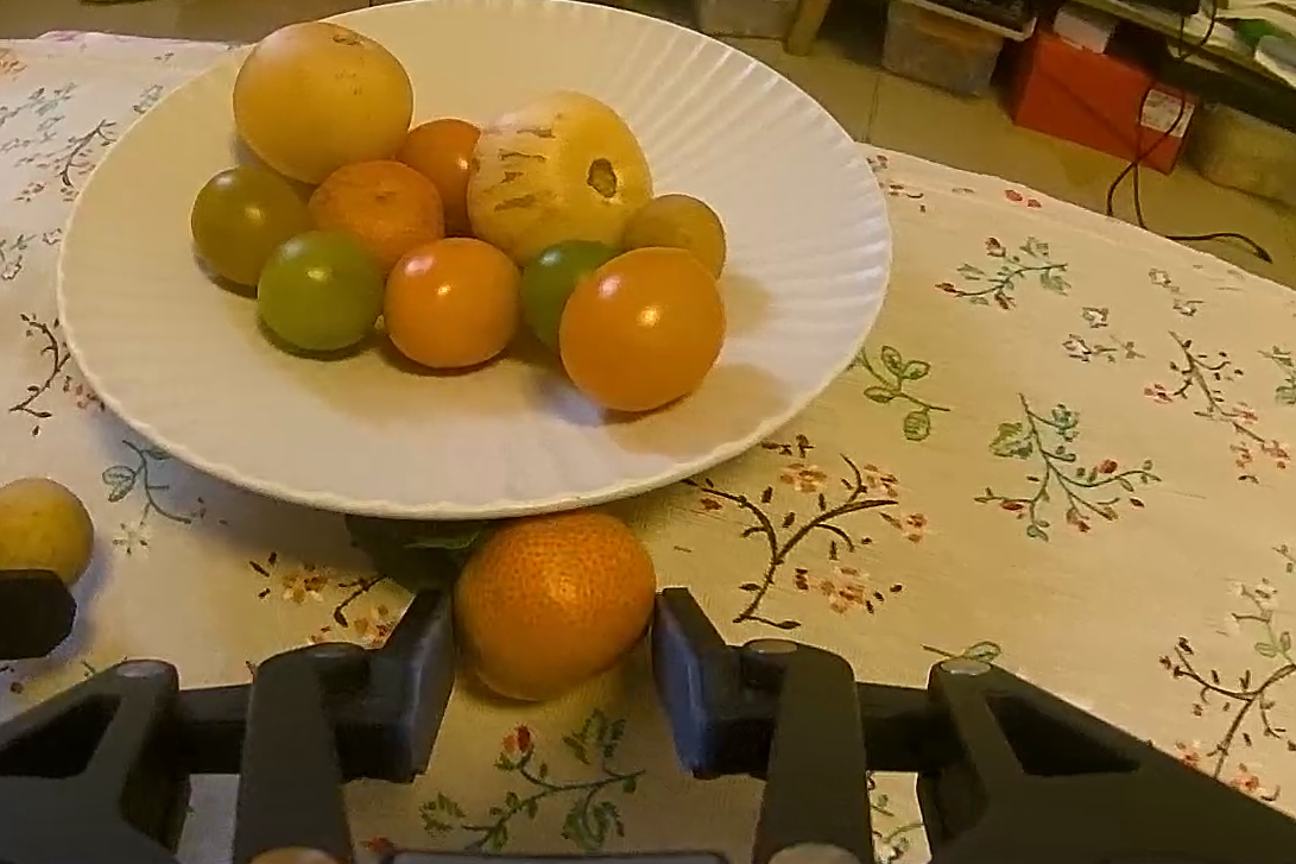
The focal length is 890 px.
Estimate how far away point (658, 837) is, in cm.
14.5
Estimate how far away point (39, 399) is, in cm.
22.0
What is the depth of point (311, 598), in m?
0.185
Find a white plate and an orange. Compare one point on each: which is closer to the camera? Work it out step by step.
White plate: at (798, 361), depth ≈ 17.9 cm
Orange: at (555, 605), depth ≈ 13.1 cm
Depths: 13.1 < 17.9
Closer to the camera: orange
